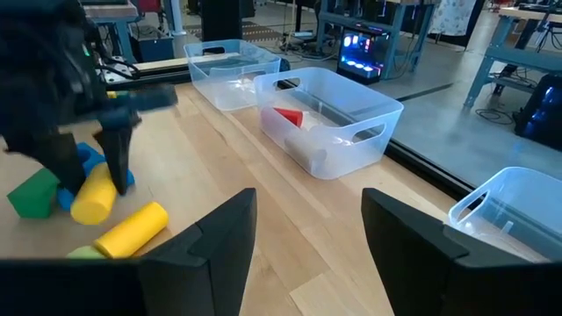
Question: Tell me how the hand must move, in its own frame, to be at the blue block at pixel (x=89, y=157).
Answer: Left 24.6 cm, down 6.6 cm, forward 22.8 cm

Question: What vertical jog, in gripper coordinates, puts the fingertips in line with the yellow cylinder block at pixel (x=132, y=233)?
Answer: Down 10.3 cm

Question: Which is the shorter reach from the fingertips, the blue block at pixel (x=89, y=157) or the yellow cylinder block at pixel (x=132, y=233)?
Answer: The yellow cylinder block

